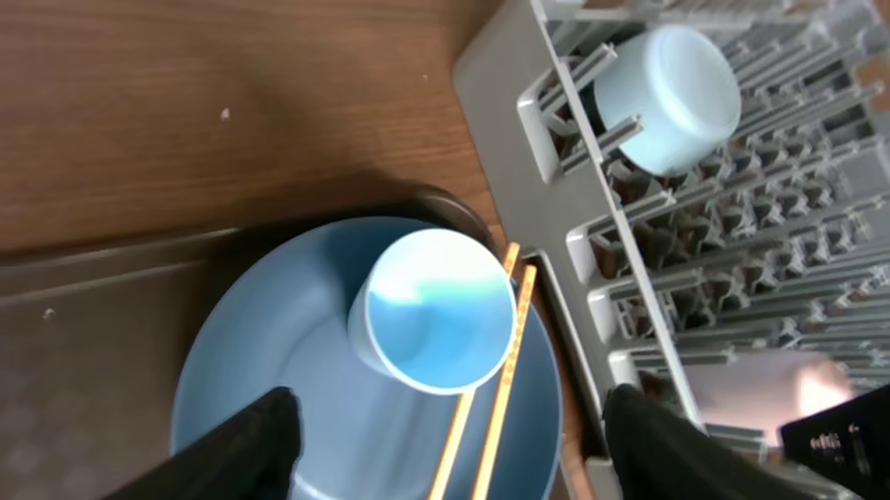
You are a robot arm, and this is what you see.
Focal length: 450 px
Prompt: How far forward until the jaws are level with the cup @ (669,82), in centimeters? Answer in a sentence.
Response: Along the tool axis, the cup @ (669,82) sits beyond the tool tip by 26.0cm.

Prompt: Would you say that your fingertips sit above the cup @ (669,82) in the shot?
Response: No.

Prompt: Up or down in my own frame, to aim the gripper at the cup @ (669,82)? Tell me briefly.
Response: Move up.

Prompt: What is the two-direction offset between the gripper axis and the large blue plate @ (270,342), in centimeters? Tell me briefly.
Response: The gripper should go 9.7cm to the left and 8.1cm down.

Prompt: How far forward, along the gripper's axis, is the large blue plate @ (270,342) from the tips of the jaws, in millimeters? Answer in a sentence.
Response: Depth-wise, along the approach, the large blue plate @ (270,342) lies in front of the fingers by 128mm.

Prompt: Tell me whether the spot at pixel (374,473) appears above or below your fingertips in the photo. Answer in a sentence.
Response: The spot at pixel (374,473) appears below the fingertips in the photo.

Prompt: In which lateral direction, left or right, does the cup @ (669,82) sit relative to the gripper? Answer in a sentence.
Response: To center on the cup @ (669,82), the arm must translate right.

